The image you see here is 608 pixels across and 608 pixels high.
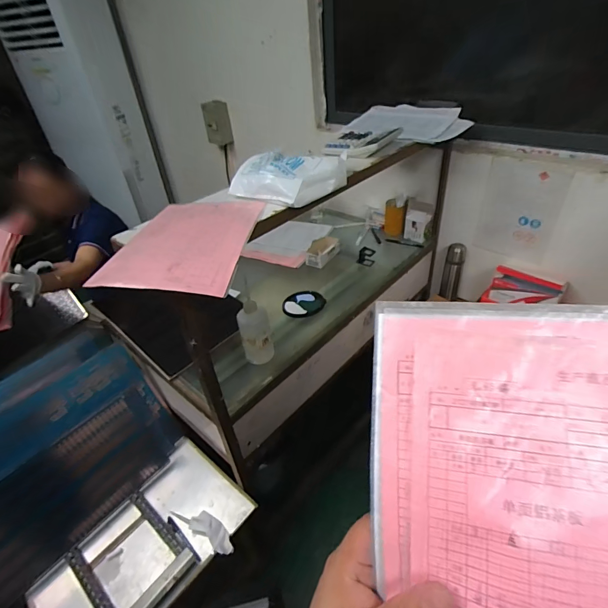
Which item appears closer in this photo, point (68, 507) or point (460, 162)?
point (68, 507)

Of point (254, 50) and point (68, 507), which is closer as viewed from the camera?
point (68, 507)

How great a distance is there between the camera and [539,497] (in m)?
0.22

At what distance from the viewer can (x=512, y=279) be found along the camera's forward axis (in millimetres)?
1153

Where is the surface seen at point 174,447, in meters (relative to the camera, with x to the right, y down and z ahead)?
(-0.363, 0.401, 1.044)

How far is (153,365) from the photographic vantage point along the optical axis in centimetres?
100.5

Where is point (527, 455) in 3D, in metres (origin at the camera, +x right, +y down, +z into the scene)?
(0.136, 0.092, 0.227)

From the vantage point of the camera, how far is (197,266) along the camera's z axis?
1.867 ft

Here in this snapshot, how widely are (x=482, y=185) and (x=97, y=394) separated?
1229mm

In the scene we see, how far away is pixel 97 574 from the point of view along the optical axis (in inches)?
32.74

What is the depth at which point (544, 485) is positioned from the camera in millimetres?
220

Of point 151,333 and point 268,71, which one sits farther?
point 268,71

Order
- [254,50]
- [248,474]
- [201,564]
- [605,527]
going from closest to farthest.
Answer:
[605,527] < [201,564] < [248,474] < [254,50]

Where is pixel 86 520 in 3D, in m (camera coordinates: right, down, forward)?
(-0.536, 0.534, 0.920)

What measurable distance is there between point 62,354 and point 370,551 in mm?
990

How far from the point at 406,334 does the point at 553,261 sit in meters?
1.07

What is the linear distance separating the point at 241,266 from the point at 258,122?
86.5 centimetres

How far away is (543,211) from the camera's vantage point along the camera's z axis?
3.505 ft

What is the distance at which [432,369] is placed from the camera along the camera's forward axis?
0.25 m

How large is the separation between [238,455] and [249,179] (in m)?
0.61

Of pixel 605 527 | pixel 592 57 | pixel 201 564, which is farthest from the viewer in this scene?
pixel 592 57

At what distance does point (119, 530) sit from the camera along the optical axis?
896 mm

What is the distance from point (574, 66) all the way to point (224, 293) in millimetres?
1111
